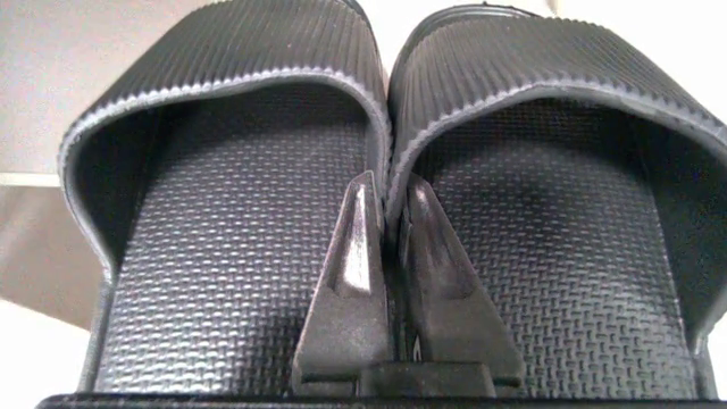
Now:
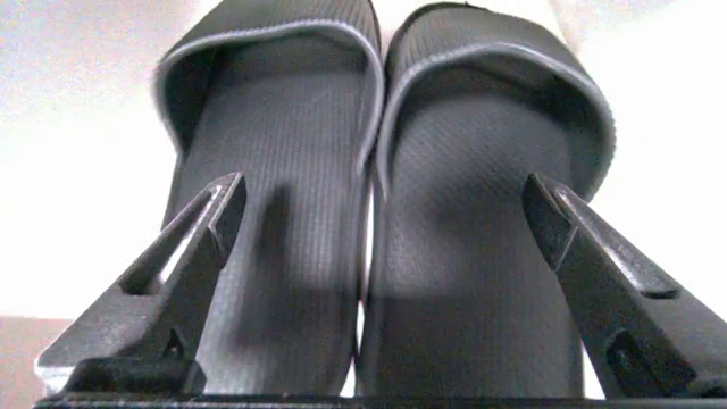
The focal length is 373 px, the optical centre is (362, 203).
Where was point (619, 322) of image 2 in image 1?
on the gripper
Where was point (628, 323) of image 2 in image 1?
on the gripper
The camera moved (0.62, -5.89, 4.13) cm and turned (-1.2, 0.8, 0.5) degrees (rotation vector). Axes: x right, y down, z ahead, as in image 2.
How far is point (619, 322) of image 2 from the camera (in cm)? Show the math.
In image 1: it moves with the camera, so can't triangulate
Depth by eye ≈ 8.0 cm
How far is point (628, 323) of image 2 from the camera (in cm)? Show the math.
In image 1: it moves with the camera, so can't triangulate
Depth by eye ≈ 7.7 cm
